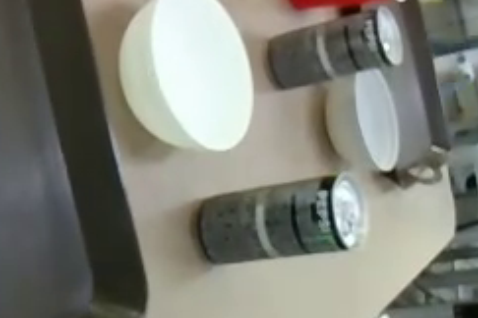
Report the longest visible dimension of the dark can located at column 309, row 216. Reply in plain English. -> The span of the dark can located at column 309, row 216 along its longest direction is 118 mm.
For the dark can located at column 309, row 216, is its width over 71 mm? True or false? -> False
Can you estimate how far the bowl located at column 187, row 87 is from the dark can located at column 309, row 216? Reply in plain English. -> Going straight from the dark can located at column 309, row 216 to the bowl located at column 187, row 87 covers 112 mm.
